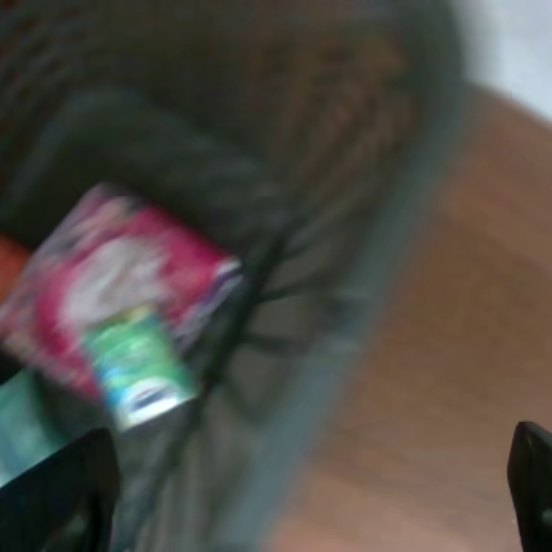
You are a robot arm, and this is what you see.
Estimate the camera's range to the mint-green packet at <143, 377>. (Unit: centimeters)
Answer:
33.0 centimeters
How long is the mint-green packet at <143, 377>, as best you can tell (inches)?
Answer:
2.9 inches
